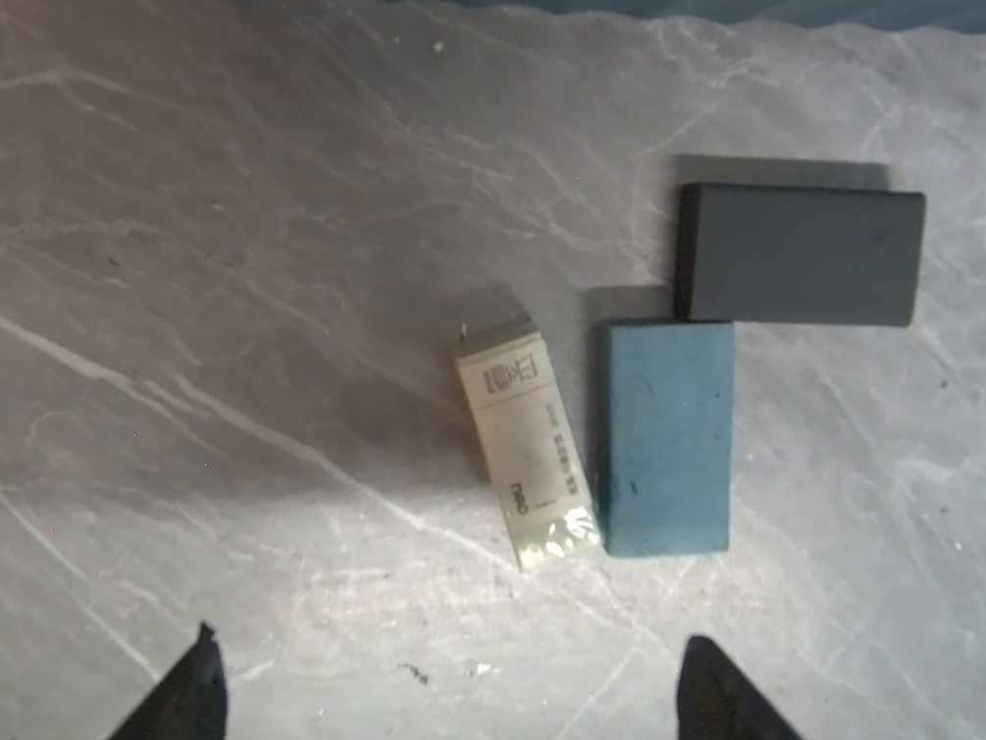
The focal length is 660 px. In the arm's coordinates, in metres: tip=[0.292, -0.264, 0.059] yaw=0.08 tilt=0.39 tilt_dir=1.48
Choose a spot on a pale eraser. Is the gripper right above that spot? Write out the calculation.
Pale eraser: at (507, 372)
Going straight down, the gripper lands at: (444, 538)
Offset right in the image ≈ 0.012 m
Offset up in the image ≈ 0.035 m
Image right, in the arm's axes = (cos(yaw), sin(yaw)) = (cos(0.08), sin(0.08)) = (0.997, 0.080)
Image up, in the arm's axes = (-sin(yaw), cos(yaw)) = (-0.080, 0.997)
Move = offset right × image right + offset up × image up = 0.012 × (0.997, 0.080) + 0.035 × (-0.080, 0.997) = (0.009, 0.036) m
Target = tip + move = (0.292, -0.264) + (0.009, 0.036) = (0.301, -0.228) m
Length of the move = √(0.009² + 0.036²) = 0.037 m
Lined up (within 0.02 m)? 0.037 ≥ 0.02, so no
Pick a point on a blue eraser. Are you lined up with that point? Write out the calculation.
Blue eraser: at (664, 360)
Going straight down, the gripper lands at: (444, 538)
Offset right in the image ≈ 0.042 m
Offset up in the image ≈ 0.037 m
Image right, in the arm's axes = (cos(yaw), sin(yaw)) = (cos(0.08), sin(0.08)) = (0.997, 0.080)
Image up, in the arm's axes = (-sin(yaw), cos(yaw)) = (-0.080, 0.997)
Move = offset right × image right + offset up × image up = 0.042 × (0.997, 0.080) + 0.037 × (-0.080, 0.997) = (0.039, 0.040) m
Target = tip + move = (0.292, -0.264) + (0.039, 0.040) = (0.331, -0.224) m
Length of the move = √(0.039² + 0.040²) = 0.056 m
Lined up (within 0.02 m)? 0.056 ≥ 0.02, so no
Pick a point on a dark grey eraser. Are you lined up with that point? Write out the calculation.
Dark grey eraser: at (787, 254)
Going straight down, the gripper lands at: (444, 538)
Offset right in the image ≈ 0.066 m
Offset up in the image ≈ 0.056 m
Image right, in the arm's axes = (cos(yaw), sin(yaw)) = (cos(0.08), sin(0.08)) = (0.997, 0.080)
Image up, in the arm's axes = (-sin(yaw), cos(yaw)) = (-0.080, 0.997)
Move = offset right × image right + offset up × image up = 0.066 × (0.997, 0.080) + 0.056 × (-0.080, 0.997) = (0.061, 0.061) m
Target = tip + move = (0.292, -0.264) + (0.061, 0.061) = (0.353, -0.203) m
Length of the move = √(0.061² + 0.061²) = 0.086 m
Lined up (within 0.02 m)? 0.086 ≥ 0.02, so no
